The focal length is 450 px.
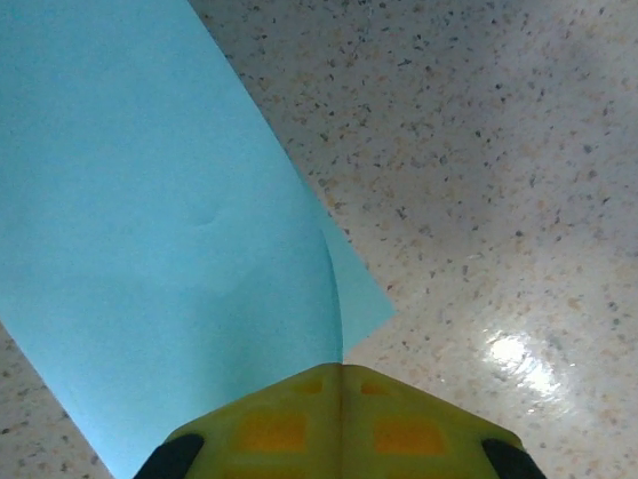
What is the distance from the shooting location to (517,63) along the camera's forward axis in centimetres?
16.8

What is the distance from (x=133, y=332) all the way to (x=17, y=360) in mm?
34

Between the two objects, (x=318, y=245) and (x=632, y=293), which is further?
(x=632, y=293)

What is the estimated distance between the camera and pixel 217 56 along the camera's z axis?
0.485 ft

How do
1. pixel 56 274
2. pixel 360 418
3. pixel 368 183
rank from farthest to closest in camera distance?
pixel 368 183
pixel 56 274
pixel 360 418

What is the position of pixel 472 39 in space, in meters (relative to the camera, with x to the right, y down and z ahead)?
(0.059, -0.077, 0.165)

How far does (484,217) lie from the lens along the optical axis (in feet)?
0.53

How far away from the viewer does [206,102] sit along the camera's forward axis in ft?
0.48

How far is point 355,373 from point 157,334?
0.255 ft

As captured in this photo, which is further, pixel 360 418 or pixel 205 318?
pixel 205 318

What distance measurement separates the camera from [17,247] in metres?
0.13

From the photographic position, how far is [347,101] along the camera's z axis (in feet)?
0.51

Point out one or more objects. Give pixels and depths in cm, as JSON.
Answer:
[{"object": "sheet", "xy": [141, 217], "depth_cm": 14.0}]

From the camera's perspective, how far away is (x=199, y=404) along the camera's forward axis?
139mm

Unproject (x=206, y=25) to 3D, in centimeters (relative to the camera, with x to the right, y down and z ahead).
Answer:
(-3.8, -7.2, 14.9)

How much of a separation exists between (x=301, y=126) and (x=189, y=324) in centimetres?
7.5

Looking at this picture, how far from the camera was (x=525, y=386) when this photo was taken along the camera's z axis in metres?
0.16
